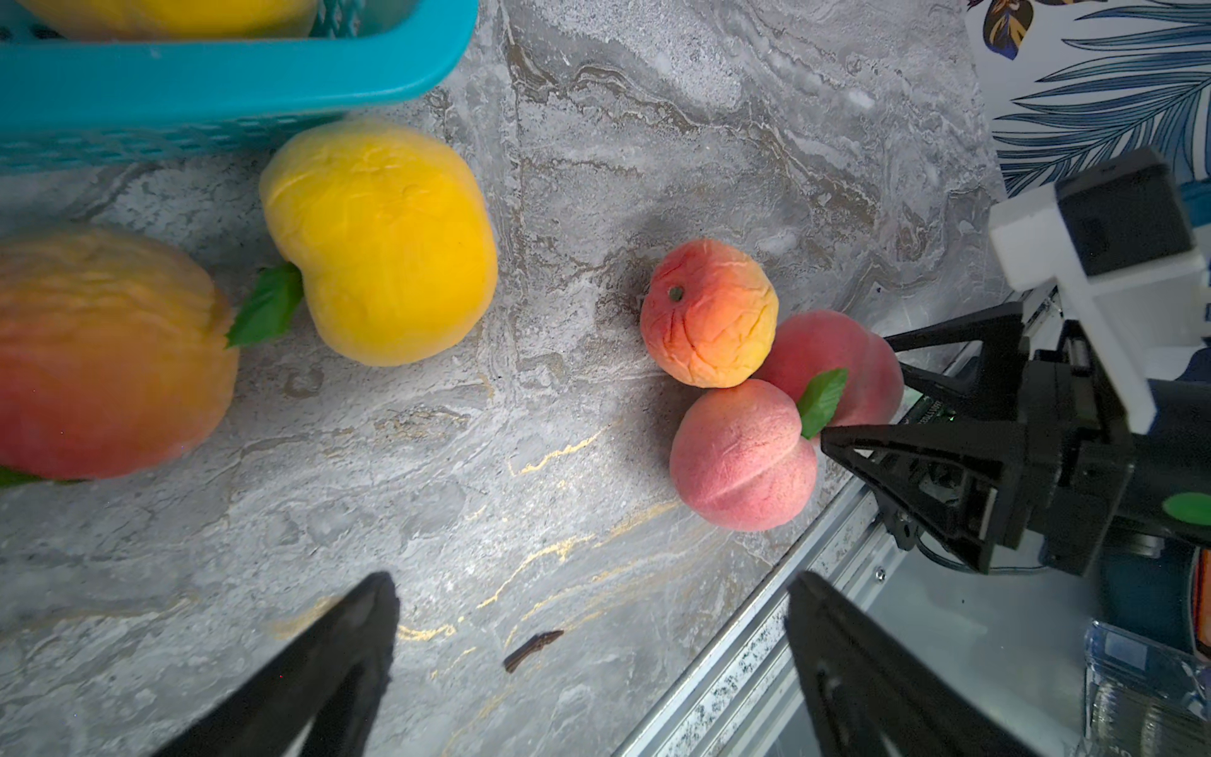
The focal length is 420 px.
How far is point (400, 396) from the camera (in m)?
0.193
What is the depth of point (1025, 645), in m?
0.451
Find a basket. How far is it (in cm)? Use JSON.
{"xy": [98, 101], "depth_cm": 7.7}
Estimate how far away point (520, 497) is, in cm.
21.8
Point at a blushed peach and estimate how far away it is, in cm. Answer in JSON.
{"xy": [742, 461], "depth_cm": 20.1}
